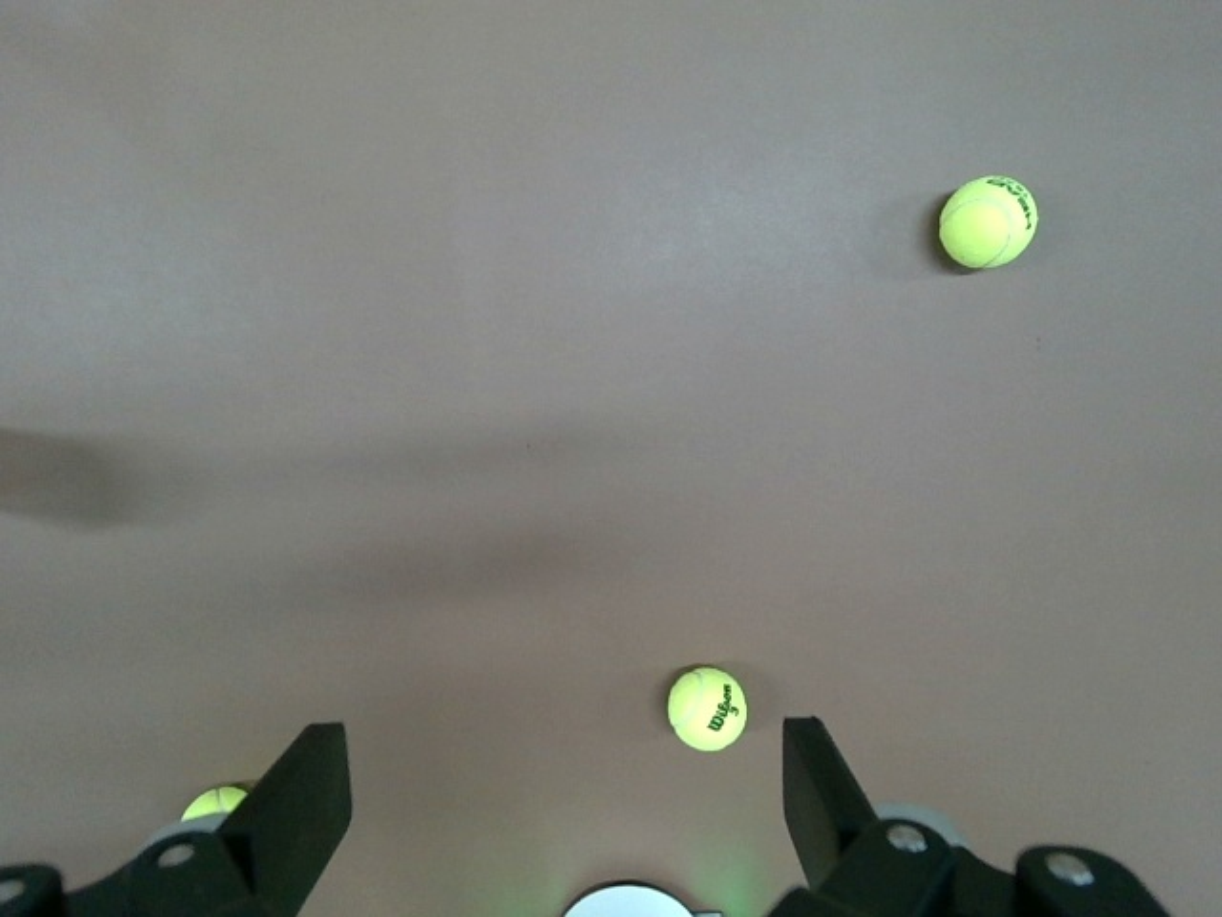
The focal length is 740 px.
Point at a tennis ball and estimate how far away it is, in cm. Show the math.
Location: (990, 218)
Edges: (989, 176), (989, 266)
Size in pixels = 266 - 176 = 90 px
Real size ≈ 6.5 cm
Distance from the camera = focal length · real size / size in pixels = 740 · 6.5 / 90 = 53.4 cm
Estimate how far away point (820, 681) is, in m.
0.673
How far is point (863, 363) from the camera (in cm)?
61.4
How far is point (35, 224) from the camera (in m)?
0.606
